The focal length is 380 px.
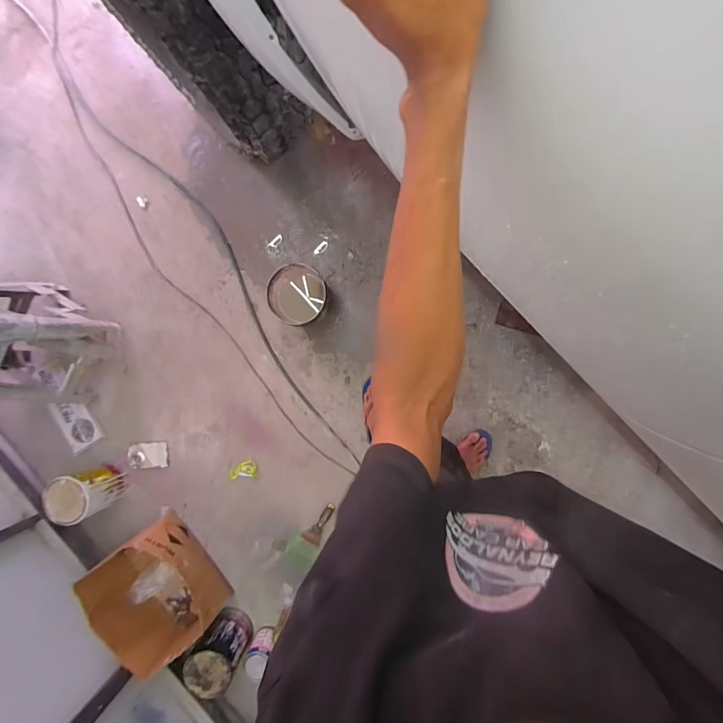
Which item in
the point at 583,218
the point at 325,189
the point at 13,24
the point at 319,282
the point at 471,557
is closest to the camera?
the point at 471,557

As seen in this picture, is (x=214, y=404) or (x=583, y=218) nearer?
(x=583, y=218)

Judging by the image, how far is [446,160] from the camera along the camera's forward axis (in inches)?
11.11

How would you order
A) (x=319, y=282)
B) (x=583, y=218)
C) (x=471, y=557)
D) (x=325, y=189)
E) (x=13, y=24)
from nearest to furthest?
1. (x=471, y=557)
2. (x=583, y=218)
3. (x=319, y=282)
4. (x=325, y=189)
5. (x=13, y=24)

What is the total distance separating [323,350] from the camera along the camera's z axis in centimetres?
149.0

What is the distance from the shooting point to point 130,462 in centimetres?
158.1

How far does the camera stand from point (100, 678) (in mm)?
1381

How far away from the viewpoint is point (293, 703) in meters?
0.208

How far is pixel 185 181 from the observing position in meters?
1.529

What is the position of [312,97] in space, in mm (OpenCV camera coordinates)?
(-93, -502, 731)

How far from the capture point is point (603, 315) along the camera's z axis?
15.79 inches

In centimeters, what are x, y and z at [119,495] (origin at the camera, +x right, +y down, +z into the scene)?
(-97.1, 53.6, 154.1)

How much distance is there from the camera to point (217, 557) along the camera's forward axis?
60.18 inches

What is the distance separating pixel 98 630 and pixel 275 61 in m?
1.849

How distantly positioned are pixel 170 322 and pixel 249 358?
0.378 m

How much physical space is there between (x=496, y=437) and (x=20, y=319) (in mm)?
1613

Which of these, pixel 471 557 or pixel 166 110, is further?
pixel 166 110

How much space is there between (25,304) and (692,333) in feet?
6.653

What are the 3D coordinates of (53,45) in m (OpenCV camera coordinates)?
(-1.237, -1.267, 1.542)

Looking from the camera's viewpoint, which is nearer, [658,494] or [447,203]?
[447,203]

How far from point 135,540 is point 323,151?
155.9cm

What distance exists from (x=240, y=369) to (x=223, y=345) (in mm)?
120

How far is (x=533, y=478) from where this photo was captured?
0.599 meters
